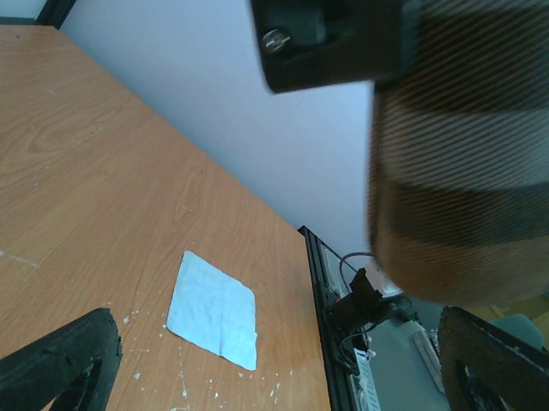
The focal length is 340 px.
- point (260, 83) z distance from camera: 75cm
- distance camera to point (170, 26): 69cm
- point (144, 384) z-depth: 30cm
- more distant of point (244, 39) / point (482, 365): point (244, 39)
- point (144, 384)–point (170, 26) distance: 67cm
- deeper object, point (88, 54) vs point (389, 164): point (88, 54)
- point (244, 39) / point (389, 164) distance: 72cm
